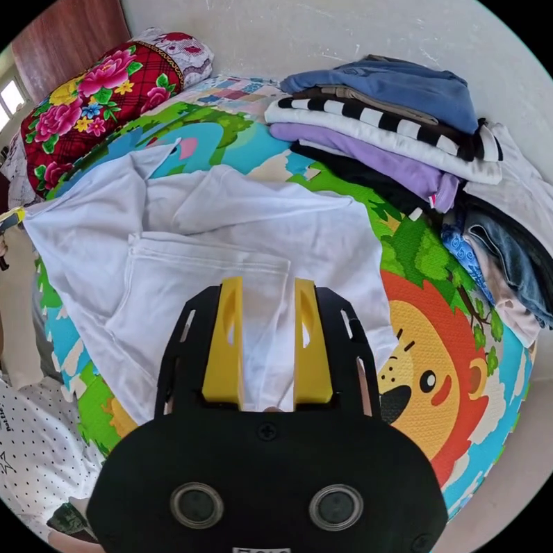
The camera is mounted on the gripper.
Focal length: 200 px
how far is the spot at pixel (441, 309) from the spot at pixel (233, 440) in real life
Say it as you would aloud. -> twenty-eight centimetres
How far is the spot at pixel (233, 440) from me, looking through this camera? Say it as you would aloud. -> four centimetres
depth of the spot at pixel (219, 117)
Say it as you would aloud. -> thirty-six centimetres
Do you think the spot at pixel (193, 130) or the spot at pixel (441, 309) is closer to the camera? -> the spot at pixel (441, 309)
Determine the additional camera distance of the spot at pixel (153, 166) over the spot at pixel (181, 402). Say it as you would aloud. -> twenty-four centimetres
